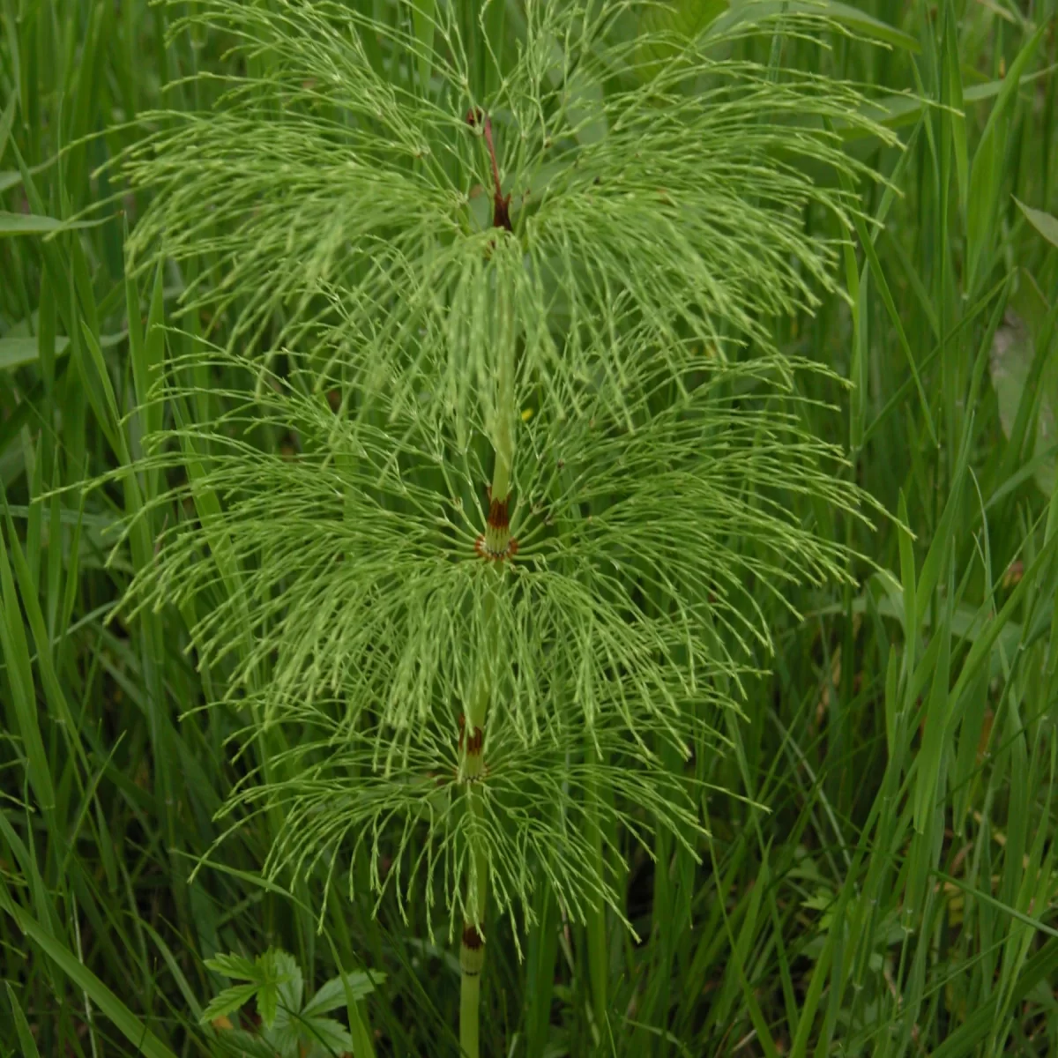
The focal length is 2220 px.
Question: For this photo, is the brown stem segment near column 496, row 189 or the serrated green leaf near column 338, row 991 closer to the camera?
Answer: brown stem segment

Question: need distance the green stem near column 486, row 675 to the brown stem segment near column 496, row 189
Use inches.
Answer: 4.2

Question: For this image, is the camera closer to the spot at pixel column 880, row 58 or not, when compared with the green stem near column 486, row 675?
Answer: nope

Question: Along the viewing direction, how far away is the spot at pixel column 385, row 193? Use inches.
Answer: 17.2

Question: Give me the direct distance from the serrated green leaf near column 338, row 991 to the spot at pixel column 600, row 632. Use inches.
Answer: 5.2

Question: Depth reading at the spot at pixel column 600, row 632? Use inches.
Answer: 18.1

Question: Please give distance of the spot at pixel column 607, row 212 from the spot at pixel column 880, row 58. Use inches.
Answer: 10.4

